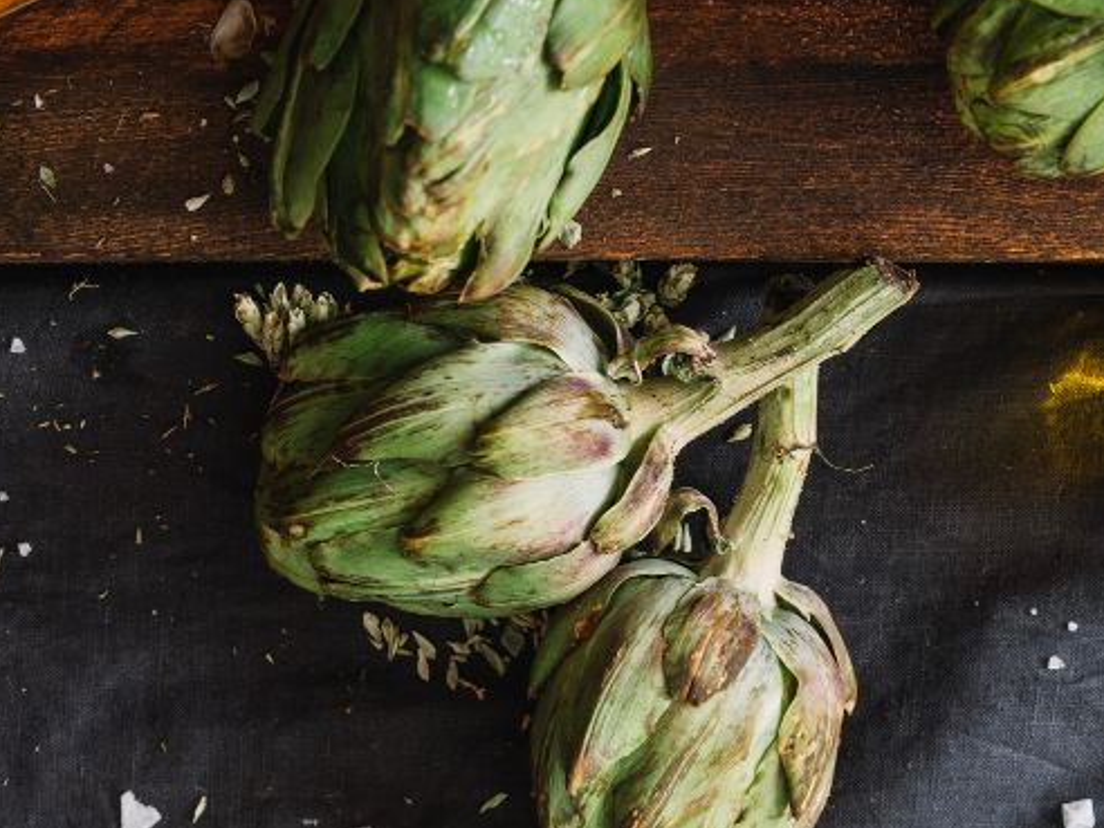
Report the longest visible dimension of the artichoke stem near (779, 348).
0.060 meters
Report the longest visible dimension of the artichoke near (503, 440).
0.136 meters
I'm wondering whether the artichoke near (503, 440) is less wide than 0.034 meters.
No
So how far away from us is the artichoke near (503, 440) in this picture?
0.564 meters
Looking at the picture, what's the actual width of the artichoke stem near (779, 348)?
0.011 meters
